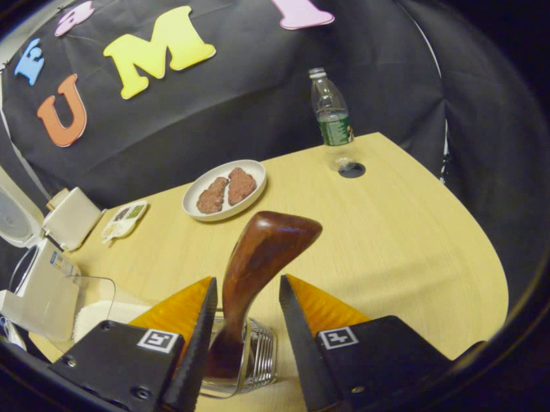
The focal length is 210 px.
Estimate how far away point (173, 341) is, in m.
0.060
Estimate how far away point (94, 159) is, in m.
0.673
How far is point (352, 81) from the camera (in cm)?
46.8
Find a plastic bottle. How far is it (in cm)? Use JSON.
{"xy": [328, 99], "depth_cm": 30.2}
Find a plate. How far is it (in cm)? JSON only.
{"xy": [252, 168], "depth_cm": 49.0}
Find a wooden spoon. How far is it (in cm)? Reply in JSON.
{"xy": [258, 247], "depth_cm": 8.6}
